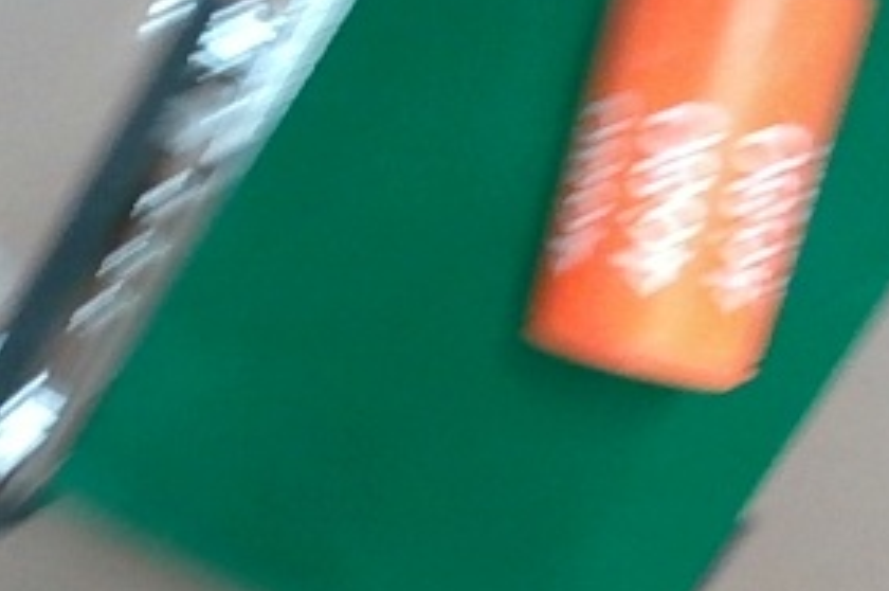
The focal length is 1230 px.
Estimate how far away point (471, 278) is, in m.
0.27
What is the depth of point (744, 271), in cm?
25.6
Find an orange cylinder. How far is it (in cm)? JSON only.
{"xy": [700, 166], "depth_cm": 24.9}
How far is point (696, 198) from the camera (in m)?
0.25
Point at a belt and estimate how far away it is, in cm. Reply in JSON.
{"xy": [557, 421], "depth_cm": 28.3}
